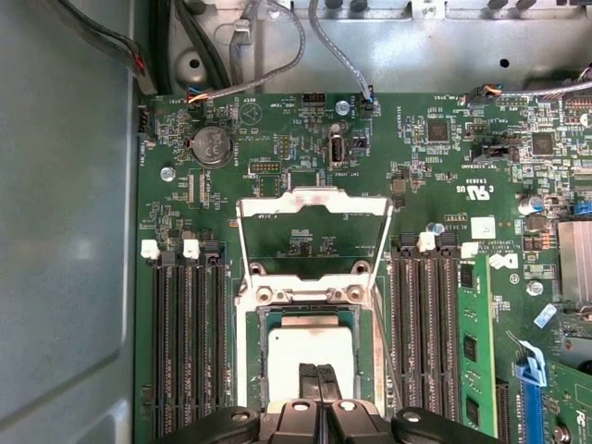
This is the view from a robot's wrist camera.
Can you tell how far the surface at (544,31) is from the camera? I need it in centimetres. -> 22.0
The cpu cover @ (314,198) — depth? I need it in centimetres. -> 13.9
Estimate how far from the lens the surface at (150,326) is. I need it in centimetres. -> 18.9
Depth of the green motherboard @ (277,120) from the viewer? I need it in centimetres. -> 19.9
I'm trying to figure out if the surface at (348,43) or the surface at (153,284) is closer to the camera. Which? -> surface at (153,284)
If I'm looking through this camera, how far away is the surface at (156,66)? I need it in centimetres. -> 21.3
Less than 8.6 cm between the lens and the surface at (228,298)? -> no
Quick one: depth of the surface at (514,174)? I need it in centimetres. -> 19.9
